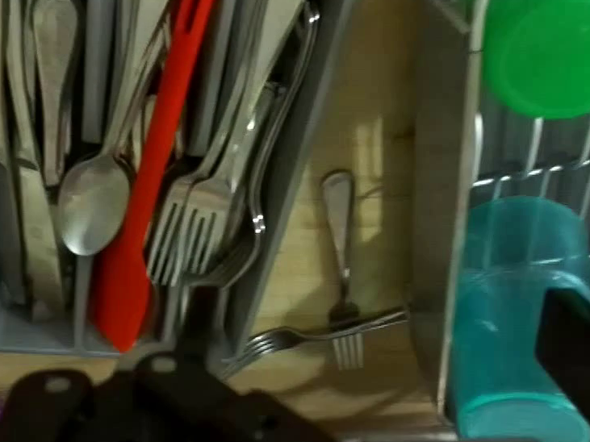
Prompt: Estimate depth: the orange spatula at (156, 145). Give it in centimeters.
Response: 34.5

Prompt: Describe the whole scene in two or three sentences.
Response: A grey tray on the left holds metal cutlery and a red utensil. Two forks lie crossed on a wooden surface in the middle, and a metal rack on the right holds a teal cup and a round green item. Dark gripper parts show along the bottom and right edges.

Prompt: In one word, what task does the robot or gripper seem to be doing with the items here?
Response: Sorting

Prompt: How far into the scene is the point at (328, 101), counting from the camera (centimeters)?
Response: 37.5

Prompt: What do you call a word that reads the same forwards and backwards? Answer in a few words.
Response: A palindrome

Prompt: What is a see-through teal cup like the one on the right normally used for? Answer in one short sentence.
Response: It is used for drinking.

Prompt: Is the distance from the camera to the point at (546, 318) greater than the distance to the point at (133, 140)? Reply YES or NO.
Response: NO

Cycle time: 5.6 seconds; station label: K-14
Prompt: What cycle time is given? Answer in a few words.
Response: 5.6 seconds

